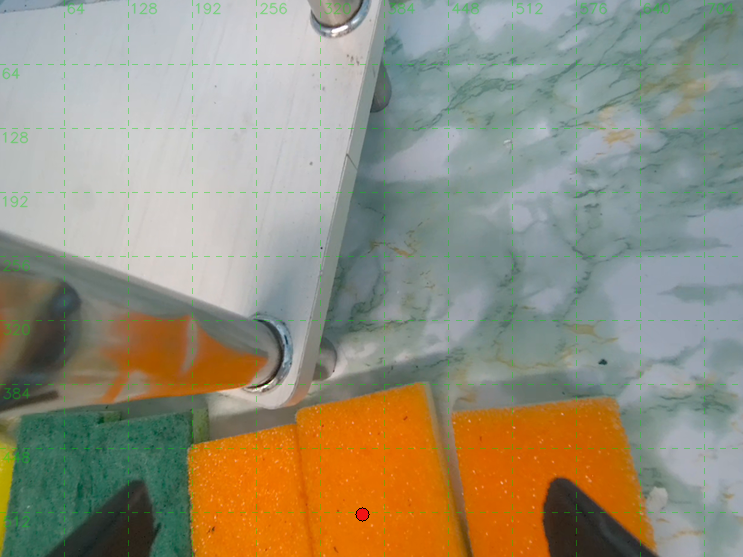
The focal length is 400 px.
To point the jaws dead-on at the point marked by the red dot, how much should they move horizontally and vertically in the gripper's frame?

Right 0.9 centimeters and down 9.1 centimeters

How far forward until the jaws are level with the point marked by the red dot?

Roughly 5.7 centimeters

